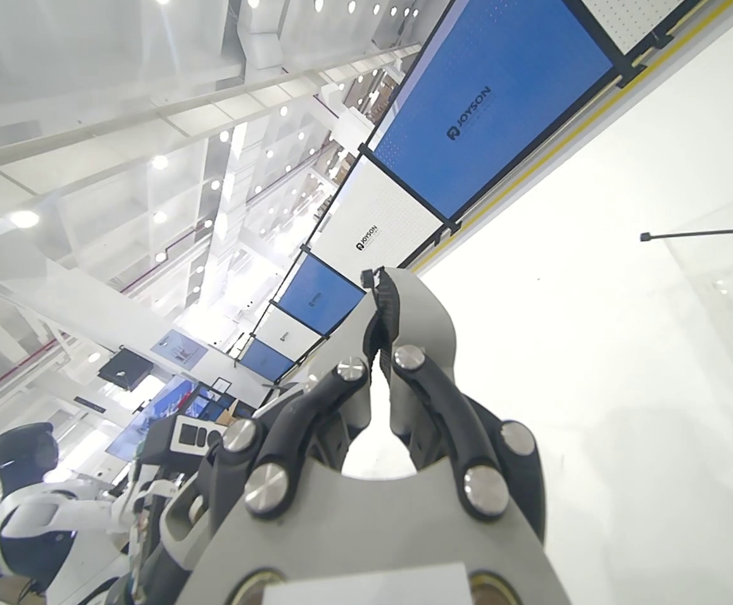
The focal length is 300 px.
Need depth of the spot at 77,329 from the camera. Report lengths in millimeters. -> 4797 mm
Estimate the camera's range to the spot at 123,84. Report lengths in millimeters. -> 5223 mm
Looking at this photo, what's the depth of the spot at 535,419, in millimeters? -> 204 mm
